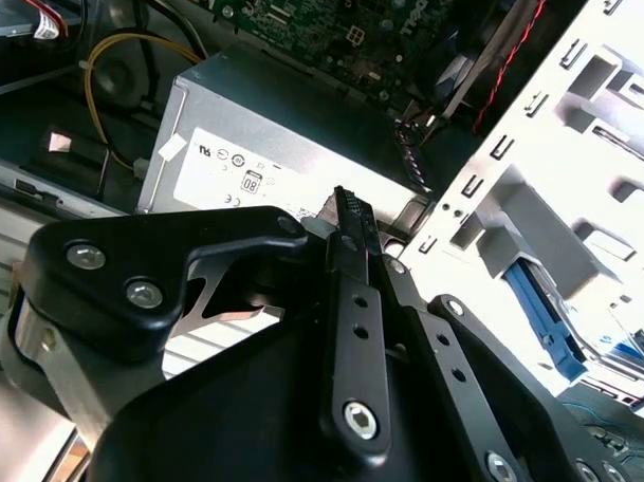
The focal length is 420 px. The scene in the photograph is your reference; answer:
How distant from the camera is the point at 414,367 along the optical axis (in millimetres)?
89

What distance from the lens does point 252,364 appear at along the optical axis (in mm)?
74

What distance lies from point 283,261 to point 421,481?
6.0 cm

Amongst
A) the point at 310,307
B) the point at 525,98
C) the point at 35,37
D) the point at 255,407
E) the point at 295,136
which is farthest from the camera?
the point at 35,37

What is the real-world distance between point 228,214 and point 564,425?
0.09 m

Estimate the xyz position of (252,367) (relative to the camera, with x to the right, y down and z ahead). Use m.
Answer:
(-0.012, 0.022, 0.073)

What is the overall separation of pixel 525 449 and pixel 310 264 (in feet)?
0.21

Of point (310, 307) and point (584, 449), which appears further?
point (310, 307)

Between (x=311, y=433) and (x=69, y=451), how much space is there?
519mm

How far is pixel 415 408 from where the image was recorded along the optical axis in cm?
8.0

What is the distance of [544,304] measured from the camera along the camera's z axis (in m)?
0.33

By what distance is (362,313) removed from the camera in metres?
0.09

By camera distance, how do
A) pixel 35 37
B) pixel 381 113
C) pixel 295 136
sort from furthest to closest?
pixel 381 113 → pixel 35 37 → pixel 295 136

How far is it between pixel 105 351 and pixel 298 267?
0.05 meters

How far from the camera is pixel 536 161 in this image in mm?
364

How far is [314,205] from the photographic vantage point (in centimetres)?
22.4

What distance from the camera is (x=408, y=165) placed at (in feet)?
0.83

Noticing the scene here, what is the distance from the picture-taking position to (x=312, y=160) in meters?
0.21

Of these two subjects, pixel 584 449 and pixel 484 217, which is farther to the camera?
pixel 484 217

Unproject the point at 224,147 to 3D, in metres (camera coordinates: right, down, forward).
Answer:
(-0.049, -0.047, 0.208)

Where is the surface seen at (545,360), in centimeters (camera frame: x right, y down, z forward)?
(26.8, 14.4, 50.3)

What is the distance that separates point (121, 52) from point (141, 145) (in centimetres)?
7.3

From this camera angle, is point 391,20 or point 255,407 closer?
point 255,407
